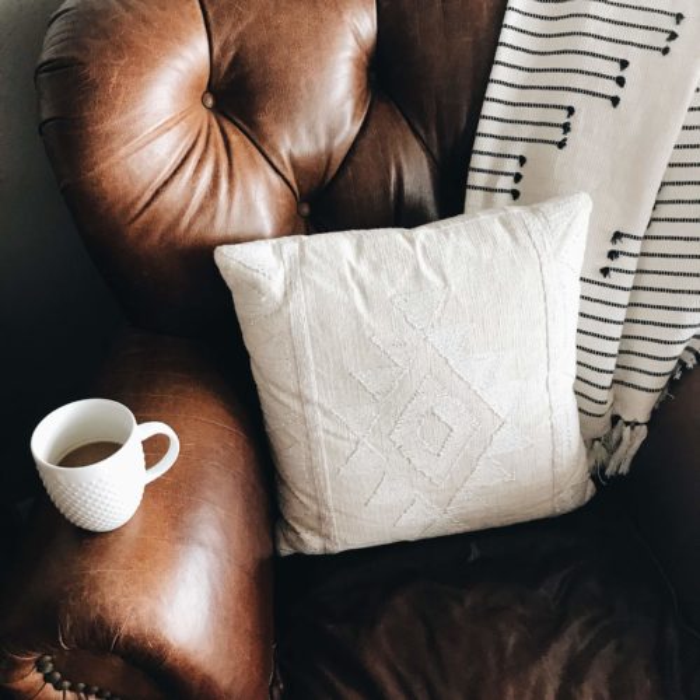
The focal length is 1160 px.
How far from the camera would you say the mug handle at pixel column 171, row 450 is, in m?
1.141 m.

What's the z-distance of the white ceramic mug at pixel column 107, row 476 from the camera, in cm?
105.5 cm.

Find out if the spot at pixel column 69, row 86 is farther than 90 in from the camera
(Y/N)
N.

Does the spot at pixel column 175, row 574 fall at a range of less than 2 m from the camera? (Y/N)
Y.

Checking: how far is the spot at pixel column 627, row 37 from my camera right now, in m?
1.296 m.

